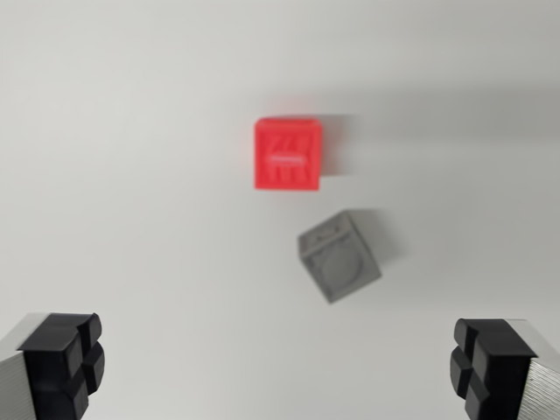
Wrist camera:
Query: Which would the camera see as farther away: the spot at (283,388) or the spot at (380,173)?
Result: spot at (283,388)
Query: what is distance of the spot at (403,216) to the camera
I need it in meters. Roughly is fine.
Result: 0.42
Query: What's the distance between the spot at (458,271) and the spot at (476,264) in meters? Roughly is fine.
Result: 0.02
